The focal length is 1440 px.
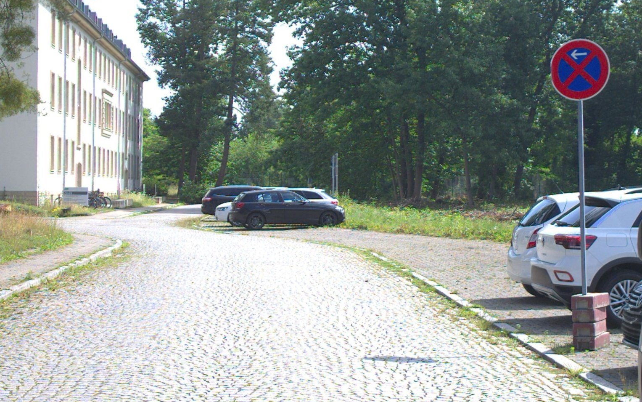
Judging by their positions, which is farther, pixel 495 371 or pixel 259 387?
pixel 495 371

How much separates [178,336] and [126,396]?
13.0ft

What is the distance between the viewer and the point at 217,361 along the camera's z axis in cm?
1238

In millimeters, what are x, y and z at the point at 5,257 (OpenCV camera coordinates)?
(-5682, 1016, 25852)

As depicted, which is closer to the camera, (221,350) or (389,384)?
(389,384)

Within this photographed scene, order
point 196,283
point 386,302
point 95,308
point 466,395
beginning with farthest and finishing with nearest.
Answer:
point 196,283 → point 386,302 → point 95,308 → point 466,395

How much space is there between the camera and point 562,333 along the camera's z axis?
1599 centimetres

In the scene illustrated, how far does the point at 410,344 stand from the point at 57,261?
1385cm

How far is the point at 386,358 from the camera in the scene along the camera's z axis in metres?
13.0

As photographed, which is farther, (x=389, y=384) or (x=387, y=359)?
(x=387, y=359)

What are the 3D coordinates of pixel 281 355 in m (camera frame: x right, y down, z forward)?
(-0.36, 1.37, 12.92)

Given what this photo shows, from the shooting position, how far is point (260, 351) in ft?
43.5

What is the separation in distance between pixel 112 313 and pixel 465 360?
17.9 feet

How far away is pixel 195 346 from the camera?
44.4 feet

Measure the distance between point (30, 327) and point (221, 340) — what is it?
2.67 metres

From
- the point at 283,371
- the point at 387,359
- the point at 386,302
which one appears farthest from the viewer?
the point at 386,302

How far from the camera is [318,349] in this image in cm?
1349

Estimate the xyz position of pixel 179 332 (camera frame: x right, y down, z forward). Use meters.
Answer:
(-1.46, 1.35, 14.89)

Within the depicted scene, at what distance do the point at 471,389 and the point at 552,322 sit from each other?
6119 millimetres

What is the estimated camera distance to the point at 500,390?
11.3 m

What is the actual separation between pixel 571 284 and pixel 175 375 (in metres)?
6.02

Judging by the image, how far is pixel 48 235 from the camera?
3342cm

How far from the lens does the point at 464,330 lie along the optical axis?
52.8 feet
